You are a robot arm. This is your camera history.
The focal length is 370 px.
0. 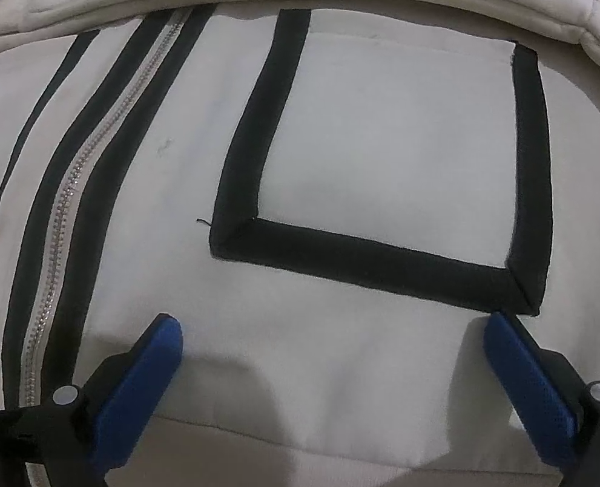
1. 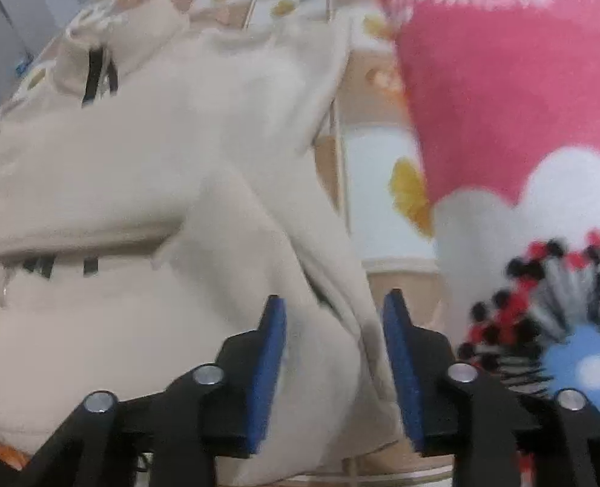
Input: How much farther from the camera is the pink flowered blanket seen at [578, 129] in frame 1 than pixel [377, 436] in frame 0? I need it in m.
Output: 0.072
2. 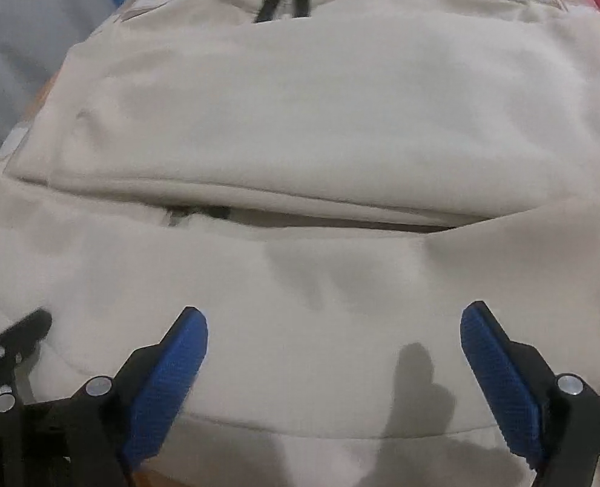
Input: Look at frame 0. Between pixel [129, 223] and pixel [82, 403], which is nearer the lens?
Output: pixel [82, 403]
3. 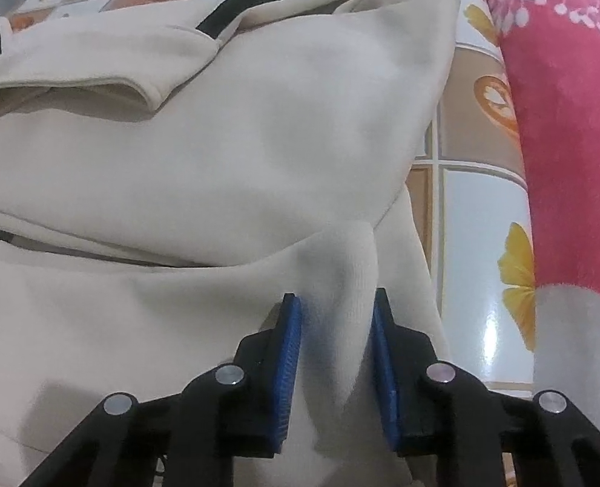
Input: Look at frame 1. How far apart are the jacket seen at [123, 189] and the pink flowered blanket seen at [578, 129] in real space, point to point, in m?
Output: 0.296
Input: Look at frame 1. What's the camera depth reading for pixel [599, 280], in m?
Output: 0.132
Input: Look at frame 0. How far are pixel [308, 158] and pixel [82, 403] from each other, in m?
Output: 0.104
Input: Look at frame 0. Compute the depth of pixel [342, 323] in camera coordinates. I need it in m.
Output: 0.111
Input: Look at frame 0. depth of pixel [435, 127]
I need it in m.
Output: 0.129
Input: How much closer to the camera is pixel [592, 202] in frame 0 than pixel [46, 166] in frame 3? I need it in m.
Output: 0.056
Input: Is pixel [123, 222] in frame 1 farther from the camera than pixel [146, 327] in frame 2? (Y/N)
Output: Y.
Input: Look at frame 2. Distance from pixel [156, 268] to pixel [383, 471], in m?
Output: 0.141
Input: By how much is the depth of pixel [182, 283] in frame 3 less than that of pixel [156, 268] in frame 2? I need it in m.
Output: 0.044
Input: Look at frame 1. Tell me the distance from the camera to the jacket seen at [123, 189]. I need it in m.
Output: 0.234
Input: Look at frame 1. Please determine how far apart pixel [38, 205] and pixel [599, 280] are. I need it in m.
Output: 0.368
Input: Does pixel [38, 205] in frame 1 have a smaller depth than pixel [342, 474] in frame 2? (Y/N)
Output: N.
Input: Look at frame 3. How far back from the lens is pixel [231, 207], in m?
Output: 0.139
